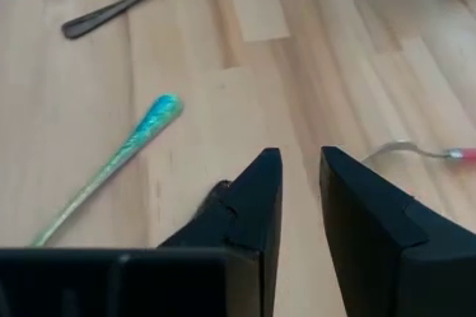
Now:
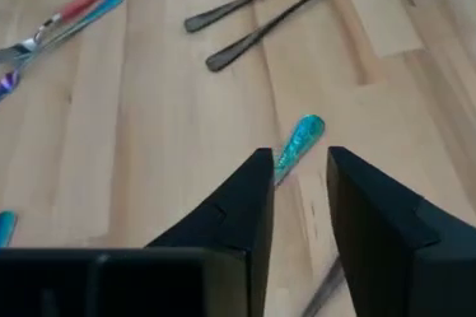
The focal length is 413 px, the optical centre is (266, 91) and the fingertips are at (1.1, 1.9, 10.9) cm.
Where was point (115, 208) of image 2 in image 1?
out of view
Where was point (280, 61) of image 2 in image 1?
[145, 35]
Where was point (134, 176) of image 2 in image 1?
out of view
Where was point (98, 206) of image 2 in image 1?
out of view
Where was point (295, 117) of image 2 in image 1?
[153, 96]
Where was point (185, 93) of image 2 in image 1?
[31, 60]
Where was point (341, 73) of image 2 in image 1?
[207, 54]
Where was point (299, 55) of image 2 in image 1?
[167, 31]
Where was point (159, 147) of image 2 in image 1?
out of view
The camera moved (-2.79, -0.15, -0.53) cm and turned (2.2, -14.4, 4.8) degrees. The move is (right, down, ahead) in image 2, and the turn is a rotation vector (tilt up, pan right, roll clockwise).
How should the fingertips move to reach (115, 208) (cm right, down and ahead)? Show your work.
In image 1: out of view, so can't triangulate
Estimated depth ~ 30.6 cm
Right of the camera = (x - centre x) * depth / focal length = (115 - 266) * 30.6 / 413 = -11.2 cm
Down from the camera = (y - centre y) * depth / focal length = (208 - 91) * 30.6 / 413 = 8.7 cm
Offset = (right, down, depth) - fingertips = (-11.2, 8.7, 30.6) - (1.1, 1.9, 10.9) = (-12.3, 6.8, 19.7) cm
Between the fingers? no
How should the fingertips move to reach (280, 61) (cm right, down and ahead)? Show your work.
In image 1: (145, 35)
Lens distortion: small
With the camera's turn undone = (145, 35) rotated by (-2.2, 14.4, -4.8) degrees = (249, 59)
Shift in x = 249 - 280 = -31 px
Pixels from centre = 249 - 266 = -17 px
Depth = (focal length * move right - pixels from centre * move ahead) / shift = (413 * (-2.79) - (-17) * (-0.53)) / (-31) = (-1152.27 - 9.01) / (-31) = -1161.28 / (-31) = 37.5 cm
Right of the camera = (x - centre x) * depth / focal length = (280 - 266) * 37.5 / 413 = 1.3 cm
Down from the camera = (y - centre y) * depth / focal length = (61 - 91) * 37.5 / 413 = -2.7 cm
Offset = (right, down, depth) - fingertips = (1.3, -2.7, 37.5) - (1.1, 1.9, 10.9) = (0.2, -4.6, 26.6) cm
Between the fingers? no
